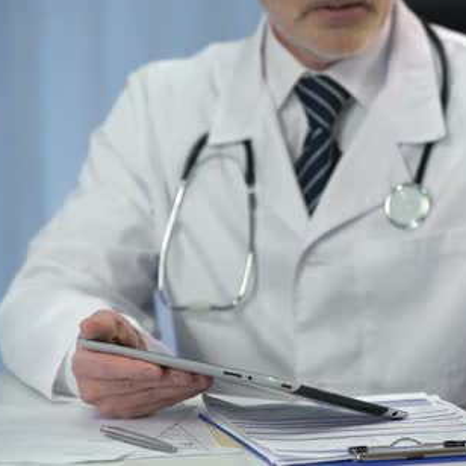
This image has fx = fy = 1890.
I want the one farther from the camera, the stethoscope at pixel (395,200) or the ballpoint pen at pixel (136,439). stethoscope
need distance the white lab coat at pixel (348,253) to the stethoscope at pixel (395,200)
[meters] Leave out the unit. 0.08
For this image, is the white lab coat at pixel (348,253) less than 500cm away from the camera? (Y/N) Y
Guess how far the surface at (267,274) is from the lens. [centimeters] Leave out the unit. 211
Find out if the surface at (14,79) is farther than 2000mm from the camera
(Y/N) Y
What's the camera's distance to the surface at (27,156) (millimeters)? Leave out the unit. 2764
